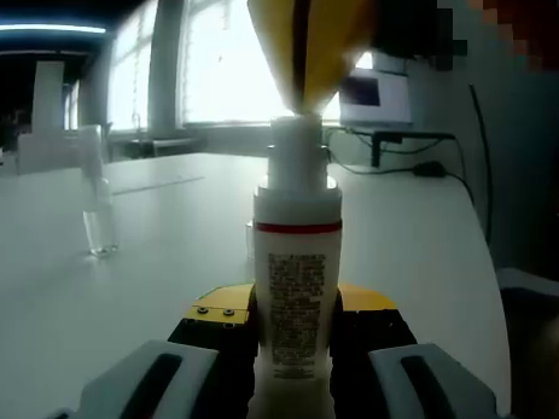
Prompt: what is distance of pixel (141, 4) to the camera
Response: 228.3 centimetres

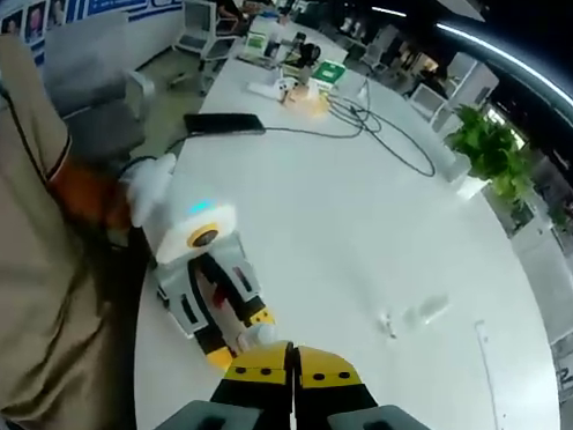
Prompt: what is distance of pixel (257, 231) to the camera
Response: 33.0 centimetres

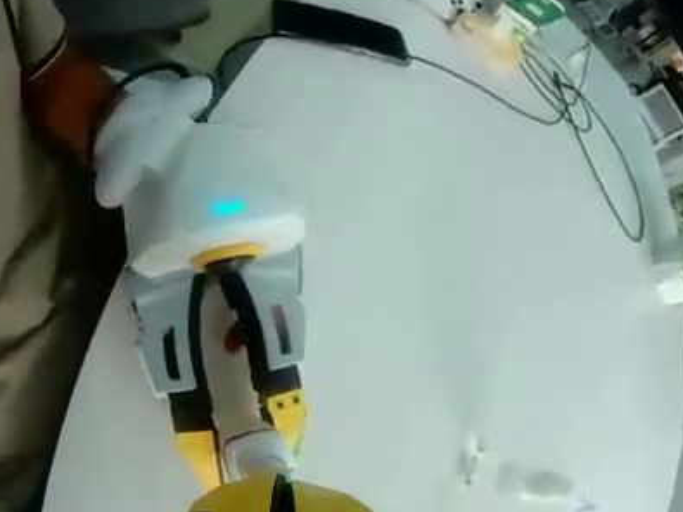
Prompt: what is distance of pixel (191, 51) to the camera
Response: 110.8 centimetres

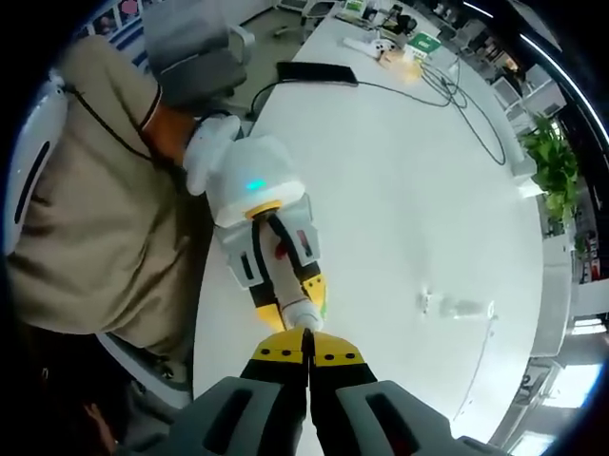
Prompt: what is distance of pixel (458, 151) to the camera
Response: 36.7 centimetres

